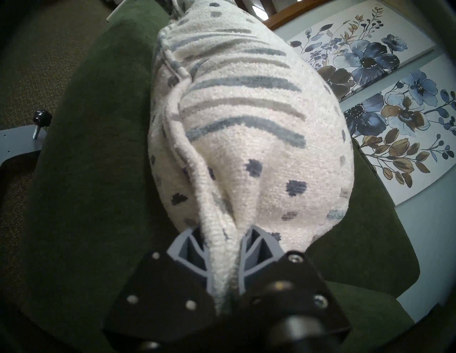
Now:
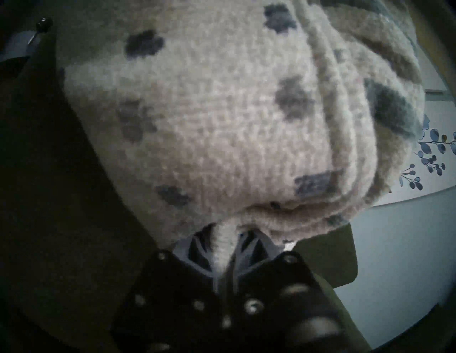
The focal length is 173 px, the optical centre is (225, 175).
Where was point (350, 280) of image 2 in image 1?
[414, 280]
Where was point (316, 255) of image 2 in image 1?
[375, 269]
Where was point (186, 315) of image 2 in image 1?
on the gripper
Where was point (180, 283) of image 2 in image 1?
on the gripper
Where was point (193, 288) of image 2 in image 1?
on the gripper
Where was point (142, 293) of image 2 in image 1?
on the gripper
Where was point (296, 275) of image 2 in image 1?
on the gripper
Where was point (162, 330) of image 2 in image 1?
on the gripper
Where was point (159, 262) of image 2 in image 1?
on the gripper
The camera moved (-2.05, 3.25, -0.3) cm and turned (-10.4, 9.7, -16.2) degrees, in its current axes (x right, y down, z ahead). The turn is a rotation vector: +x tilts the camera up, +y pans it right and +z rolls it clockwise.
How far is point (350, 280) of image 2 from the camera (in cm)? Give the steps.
Match in image 1: (414, 280)
Lens distortion: too large to triangulate
Depth ≈ 56.0 cm
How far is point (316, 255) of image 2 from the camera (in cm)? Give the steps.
Match in image 1: (375, 269)
Lens distortion: too large to triangulate
Depth ≈ 54.7 cm
